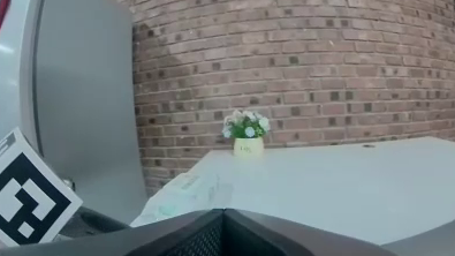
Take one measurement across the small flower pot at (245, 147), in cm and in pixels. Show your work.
Physical span ≈ 11.4 cm
Edges: (234, 147), (263, 147)
Span in pixels = 263 - 234 = 29 px
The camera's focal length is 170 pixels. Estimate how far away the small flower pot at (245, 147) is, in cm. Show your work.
Distance = focal length * physical span / span in pixels = 170 * 11.4 / 29 = 66.8 cm
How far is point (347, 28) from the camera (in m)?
0.684
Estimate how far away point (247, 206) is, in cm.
33.7
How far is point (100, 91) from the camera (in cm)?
59.1
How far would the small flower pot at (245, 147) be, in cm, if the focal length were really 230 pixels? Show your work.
Distance = focal length * physical span / span in pixels = 230 * 11.4 / 29 = 90.4 cm
